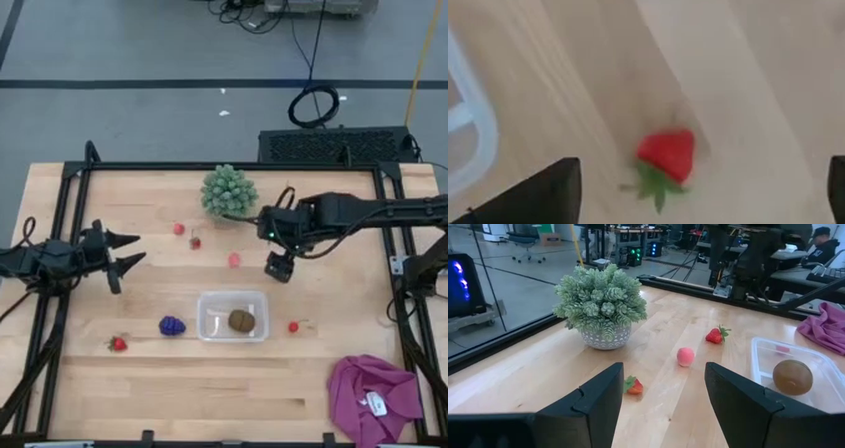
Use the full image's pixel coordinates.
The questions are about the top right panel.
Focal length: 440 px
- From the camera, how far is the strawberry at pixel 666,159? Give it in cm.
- 23.2 cm
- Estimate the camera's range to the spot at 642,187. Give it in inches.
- 10.1 in
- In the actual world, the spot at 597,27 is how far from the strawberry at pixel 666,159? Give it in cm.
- 8.4 cm
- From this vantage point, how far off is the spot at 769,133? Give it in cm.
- 25.4 cm
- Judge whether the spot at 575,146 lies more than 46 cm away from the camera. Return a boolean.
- False
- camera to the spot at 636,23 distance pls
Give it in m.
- 0.250 m
